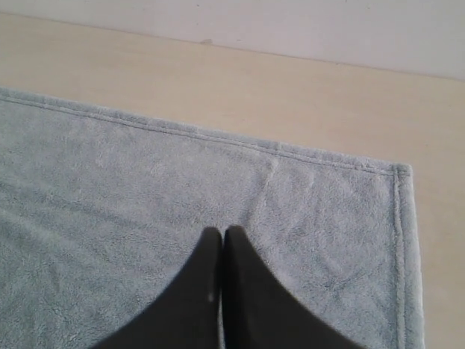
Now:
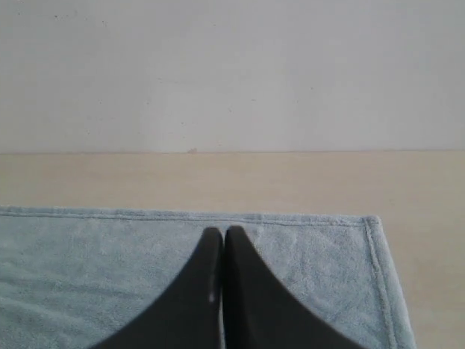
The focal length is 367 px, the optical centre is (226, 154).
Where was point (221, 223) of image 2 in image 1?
[231, 148]
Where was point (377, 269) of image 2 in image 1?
[398, 233]
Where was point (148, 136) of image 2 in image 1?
[156, 16]
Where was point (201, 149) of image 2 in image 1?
[218, 42]
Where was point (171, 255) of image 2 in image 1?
[173, 179]
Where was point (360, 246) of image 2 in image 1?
[384, 200]
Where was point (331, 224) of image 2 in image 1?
[356, 168]
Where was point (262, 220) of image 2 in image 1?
[278, 151]
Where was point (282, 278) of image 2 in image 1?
[292, 228]
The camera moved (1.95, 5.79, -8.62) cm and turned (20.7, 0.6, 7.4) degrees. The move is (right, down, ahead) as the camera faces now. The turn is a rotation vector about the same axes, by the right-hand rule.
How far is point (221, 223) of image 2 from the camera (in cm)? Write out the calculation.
Match in image 1: (231, 148)
Lens distortion: small
Without the rotation = (231, 148) rotated by (-20.7, -0.6, -7.4) degrees = (235, 285)
Parallax in y = 285 − 223 = 62 px
Pixels from centre = 285 − 154 = 131 px
Depth = (focal length × move down − pixels from centre × move ahead) / parallax = (367 × 5.79 − 131 × (-8.62)) / 62 = (2124.93 − (-1129.22)) / 62 = 3254.15 / 62 = 52.5 cm
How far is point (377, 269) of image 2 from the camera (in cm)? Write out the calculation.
Match in image 1: (398, 233)
Lens distortion: small
Without the rotation = (398, 233) rotated by (-20.7, -0.6, -7.4) degrees = (438, 361)
Parallax in y = 361 − 269 = 92 px
Pixels from centre = 361 − 154 = 207 px
Depth = (focal length × move down − pixels from centre × move ahead) / parallax = (367 × 5.79 − 207 × (-8.62)) / 92 = (2124.93 − (-1784.34)) / 92 = 3909.27 / 92 = 42.5 cm
